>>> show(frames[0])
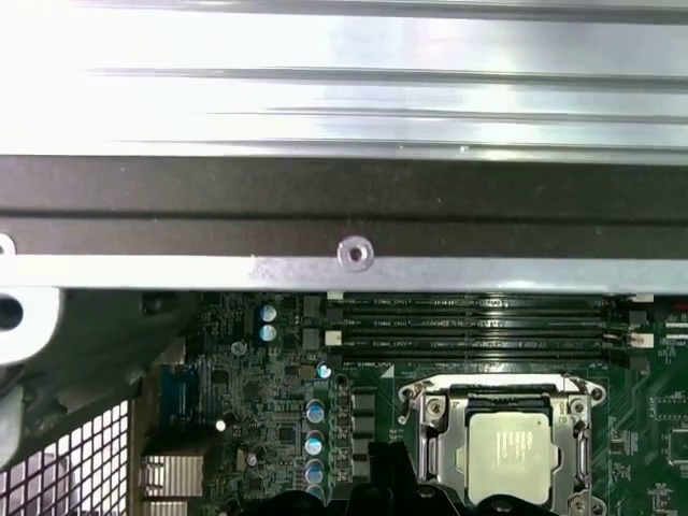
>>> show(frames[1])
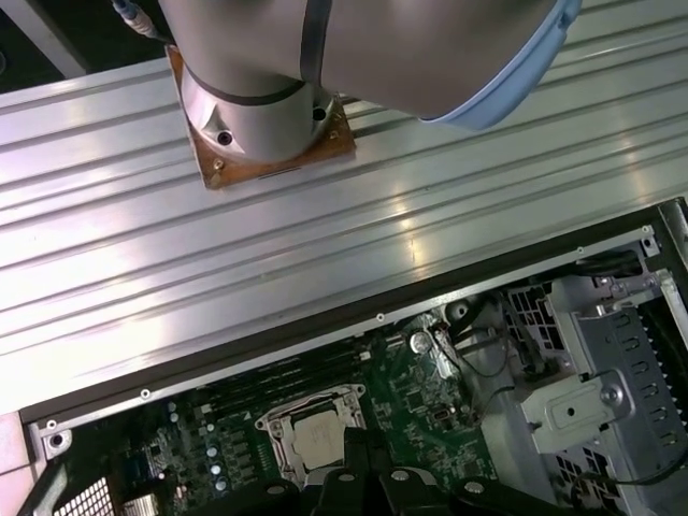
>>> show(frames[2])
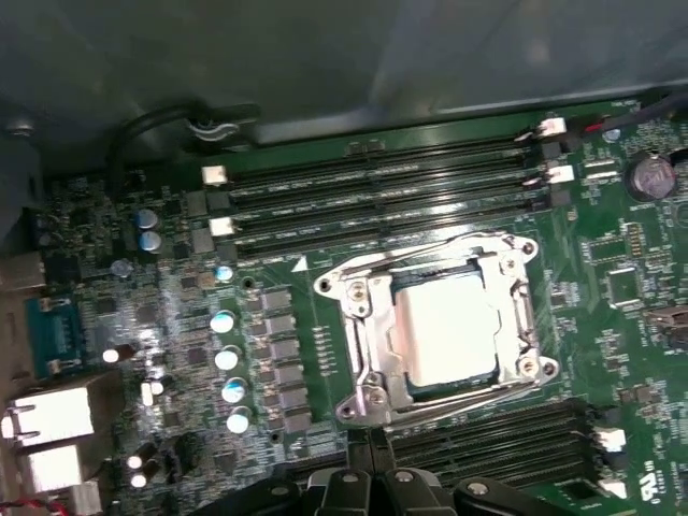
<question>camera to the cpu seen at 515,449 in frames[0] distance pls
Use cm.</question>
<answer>19.9 centimeters.</answer>
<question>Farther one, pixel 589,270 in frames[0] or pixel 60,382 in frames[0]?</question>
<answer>Pixel 60,382 in frames[0].</answer>
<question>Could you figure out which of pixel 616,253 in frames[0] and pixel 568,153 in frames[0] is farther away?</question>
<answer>Pixel 568,153 in frames[0].</answer>
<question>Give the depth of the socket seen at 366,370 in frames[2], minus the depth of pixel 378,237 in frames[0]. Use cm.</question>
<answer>12.1 centimeters.</answer>
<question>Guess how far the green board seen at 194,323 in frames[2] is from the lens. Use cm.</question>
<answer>17.7 centimeters.</answer>
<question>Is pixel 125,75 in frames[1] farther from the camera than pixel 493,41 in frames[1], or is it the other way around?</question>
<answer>Pixel 125,75 in frames[1].</answer>
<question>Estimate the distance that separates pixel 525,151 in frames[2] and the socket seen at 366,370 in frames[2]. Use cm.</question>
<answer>12.1 centimeters.</answer>
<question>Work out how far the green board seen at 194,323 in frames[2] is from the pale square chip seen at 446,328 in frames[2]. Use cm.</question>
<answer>10.6 centimeters.</answer>
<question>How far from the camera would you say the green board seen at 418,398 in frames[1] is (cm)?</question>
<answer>39.3 centimeters.</answer>
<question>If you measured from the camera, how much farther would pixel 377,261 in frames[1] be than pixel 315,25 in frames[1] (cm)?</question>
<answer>19.1 centimeters.</answer>
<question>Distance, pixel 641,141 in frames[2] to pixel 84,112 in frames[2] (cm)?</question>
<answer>23.6 centimeters.</answer>
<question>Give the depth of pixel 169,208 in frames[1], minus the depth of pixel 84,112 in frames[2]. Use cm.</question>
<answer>29.1 centimeters.</answer>
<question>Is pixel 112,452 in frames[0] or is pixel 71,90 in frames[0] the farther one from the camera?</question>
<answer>Pixel 71,90 in frames[0].</answer>
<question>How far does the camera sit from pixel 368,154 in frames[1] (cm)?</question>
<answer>45.0 centimeters.</answer>
